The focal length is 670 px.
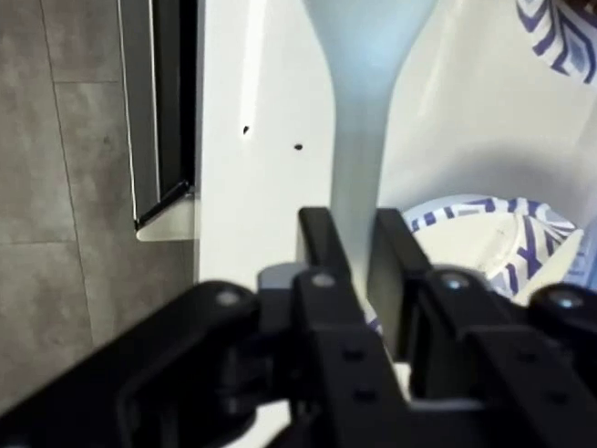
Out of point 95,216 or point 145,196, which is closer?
point 145,196

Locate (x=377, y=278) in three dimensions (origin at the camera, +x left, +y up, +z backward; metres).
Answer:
(-0.018, -0.013, -0.163)

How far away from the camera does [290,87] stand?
13.15 inches

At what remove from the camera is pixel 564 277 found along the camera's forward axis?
0.429 meters

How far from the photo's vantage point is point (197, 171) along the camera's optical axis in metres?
0.390

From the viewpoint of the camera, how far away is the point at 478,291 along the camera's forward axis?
5.16 inches

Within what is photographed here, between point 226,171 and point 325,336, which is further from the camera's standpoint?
point 226,171

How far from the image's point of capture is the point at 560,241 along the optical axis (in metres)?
0.409

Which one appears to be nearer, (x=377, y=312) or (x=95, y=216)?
(x=377, y=312)

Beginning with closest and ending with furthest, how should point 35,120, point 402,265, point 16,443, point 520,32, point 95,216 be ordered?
point 16,443, point 402,265, point 520,32, point 35,120, point 95,216

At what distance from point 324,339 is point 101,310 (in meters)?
1.806

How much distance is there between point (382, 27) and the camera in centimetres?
15.5

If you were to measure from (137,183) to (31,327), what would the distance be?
5.129ft

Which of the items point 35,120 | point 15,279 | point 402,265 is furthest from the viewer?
point 15,279

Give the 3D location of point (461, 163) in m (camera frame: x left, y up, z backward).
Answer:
(-0.092, 0.035, -0.395)

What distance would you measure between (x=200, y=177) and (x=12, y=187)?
1.222 metres

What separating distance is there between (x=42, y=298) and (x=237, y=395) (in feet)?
5.763

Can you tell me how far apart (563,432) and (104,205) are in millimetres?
1525

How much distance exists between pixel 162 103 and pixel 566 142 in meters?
0.233

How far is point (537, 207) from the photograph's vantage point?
0.375 m

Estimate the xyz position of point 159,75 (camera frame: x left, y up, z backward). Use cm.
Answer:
(8.0, 8.5, -37.3)

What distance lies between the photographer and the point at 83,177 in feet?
4.772

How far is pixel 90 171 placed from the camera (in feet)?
4.742
